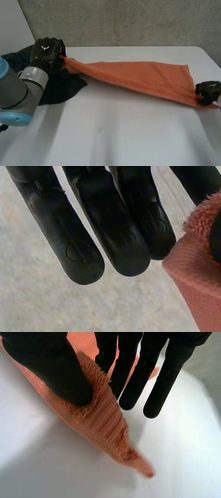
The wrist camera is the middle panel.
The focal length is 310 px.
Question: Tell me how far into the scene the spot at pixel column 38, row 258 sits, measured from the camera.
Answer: The spot at pixel column 38, row 258 sits about 0.622m away.

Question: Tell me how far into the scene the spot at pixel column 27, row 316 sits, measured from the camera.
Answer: The spot at pixel column 27, row 316 sits about 0.609m away.

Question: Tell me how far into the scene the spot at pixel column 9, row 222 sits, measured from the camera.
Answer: The spot at pixel column 9, row 222 sits about 0.628m away.

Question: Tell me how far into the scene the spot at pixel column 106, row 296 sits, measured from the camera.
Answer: The spot at pixel column 106, row 296 sits about 0.615m away.

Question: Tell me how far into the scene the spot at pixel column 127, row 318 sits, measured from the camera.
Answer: The spot at pixel column 127, row 318 sits about 0.610m away.

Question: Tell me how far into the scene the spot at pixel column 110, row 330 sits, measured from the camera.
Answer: The spot at pixel column 110, row 330 sits about 0.608m away.

